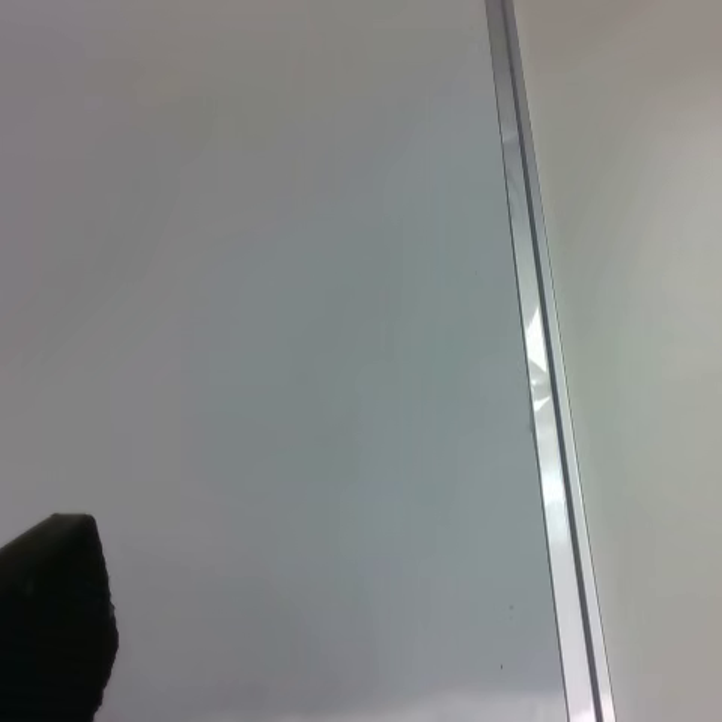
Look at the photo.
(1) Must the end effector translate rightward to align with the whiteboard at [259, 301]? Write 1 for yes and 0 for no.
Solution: 0
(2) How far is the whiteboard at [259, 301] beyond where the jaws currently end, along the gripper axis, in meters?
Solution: 0.334 metres
